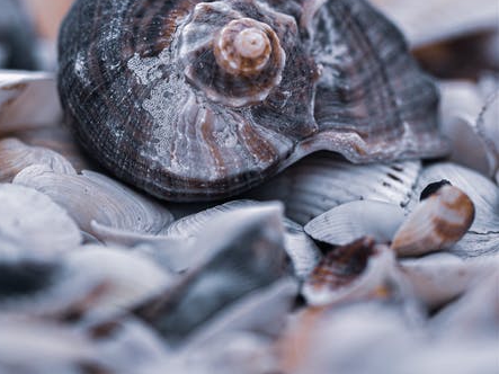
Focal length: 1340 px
Measure the straight-line distance from the dark gray shell at x=234, y=107 to the small pointed shell at x=97, y=199.
(a) 2.4 cm
(b) 0.8 cm
(c) 0.4 cm
(d) 1.4 cm
Answer: (a)
